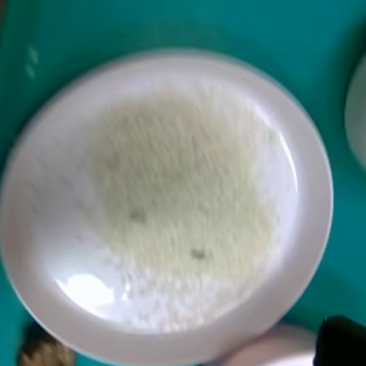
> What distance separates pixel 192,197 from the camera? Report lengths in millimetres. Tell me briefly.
Estimated at 250 millimetres.
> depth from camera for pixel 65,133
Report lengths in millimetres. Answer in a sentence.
That's 222 millimetres.
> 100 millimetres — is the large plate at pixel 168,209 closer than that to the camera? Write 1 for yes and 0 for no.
0
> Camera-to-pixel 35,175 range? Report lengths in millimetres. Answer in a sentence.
It's roughly 226 millimetres from the lens.
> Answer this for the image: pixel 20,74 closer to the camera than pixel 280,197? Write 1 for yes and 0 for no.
1
